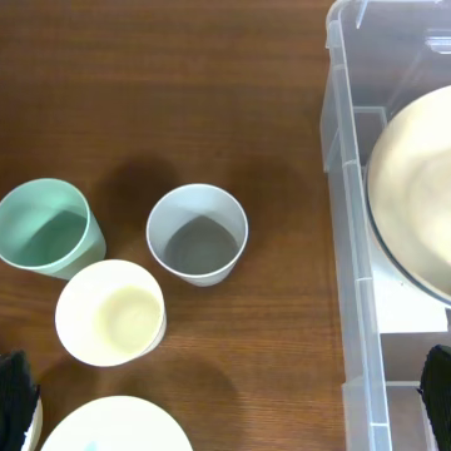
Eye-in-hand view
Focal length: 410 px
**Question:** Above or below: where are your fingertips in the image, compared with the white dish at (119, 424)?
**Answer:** above

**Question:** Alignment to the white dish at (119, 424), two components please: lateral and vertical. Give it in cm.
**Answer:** 9.3 centimeters left, then 21.8 centimeters down

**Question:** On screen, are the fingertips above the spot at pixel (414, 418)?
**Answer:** yes

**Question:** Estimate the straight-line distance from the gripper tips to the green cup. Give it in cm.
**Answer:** 33.5 centimeters

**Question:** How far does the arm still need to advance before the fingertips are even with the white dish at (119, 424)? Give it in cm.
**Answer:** 15.5 centimeters

